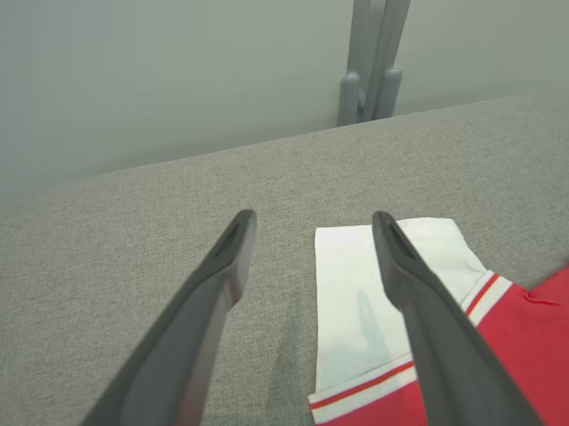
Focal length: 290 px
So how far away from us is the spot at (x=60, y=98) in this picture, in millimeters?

469 mm

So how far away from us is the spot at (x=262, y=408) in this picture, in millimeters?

186 mm

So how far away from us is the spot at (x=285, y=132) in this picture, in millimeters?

629 mm

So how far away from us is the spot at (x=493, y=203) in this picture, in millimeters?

238 mm

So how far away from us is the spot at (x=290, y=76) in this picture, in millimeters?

521 mm

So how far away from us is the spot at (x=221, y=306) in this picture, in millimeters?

76 mm

